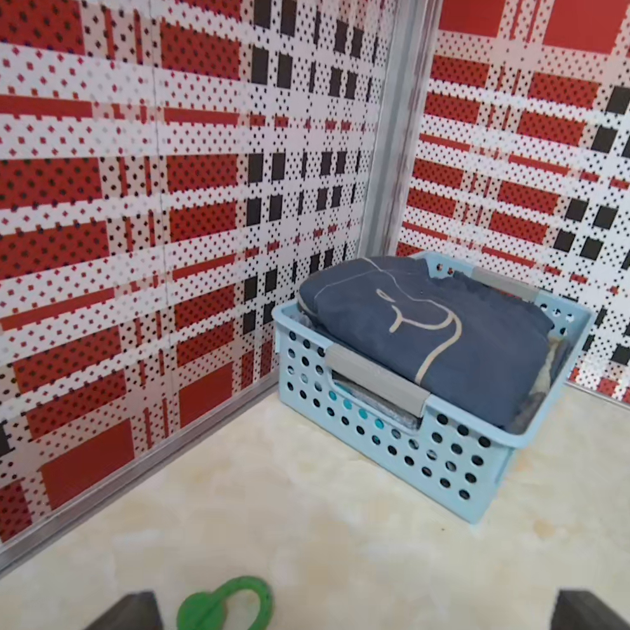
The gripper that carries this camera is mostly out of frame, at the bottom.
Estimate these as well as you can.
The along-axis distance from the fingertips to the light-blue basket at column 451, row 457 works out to 16.9 cm.
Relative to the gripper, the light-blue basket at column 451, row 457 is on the right.
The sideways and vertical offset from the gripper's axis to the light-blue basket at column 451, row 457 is 6.7 cm right and 9.0 cm down.
